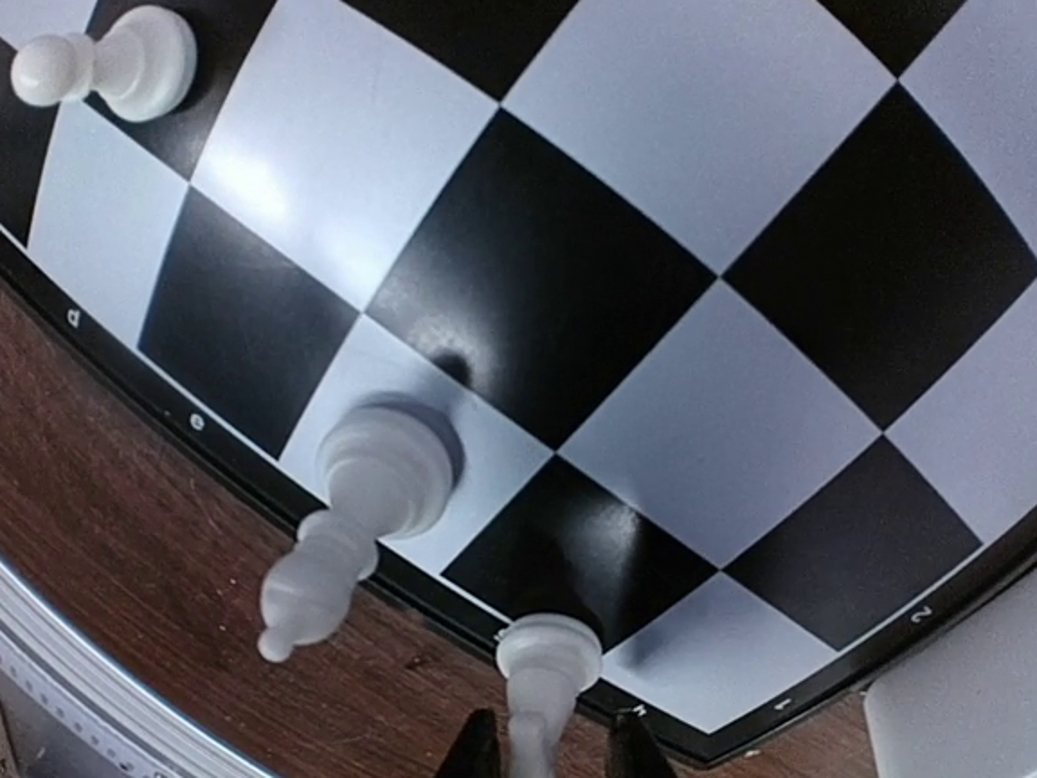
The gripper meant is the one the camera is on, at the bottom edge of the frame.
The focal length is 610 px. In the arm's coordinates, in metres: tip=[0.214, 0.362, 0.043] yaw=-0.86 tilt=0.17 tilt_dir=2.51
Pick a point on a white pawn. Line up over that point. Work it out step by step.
White pawn: at (141, 67)
Spot straight below the gripper: (554, 740)
Error right in the picture ≈ -0.050 m
Error up in the picture ≈ 0.105 m
Picture right, in the arm's axes = (cos(yaw), sin(yaw)) = (cos(-0.86), sin(-0.86)) = (0.652, -0.758)
Picture up, in the arm's axes = (-sin(yaw), cos(yaw)) = (0.758, 0.652)
Move = error right × picture right + error up × picture up = -0.050 × (0.652, -0.758) + 0.105 × (0.758, 0.652) = (0.047, 0.106) m
Goal = tip + move = (0.214, 0.362) + (0.047, 0.106) = (0.261, 0.468) m
Length of the move = √(0.047² + 0.106²) = 0.116 m
Lined up before moving (within 0.02 m)? 0.116 ≥ 0.02, so no
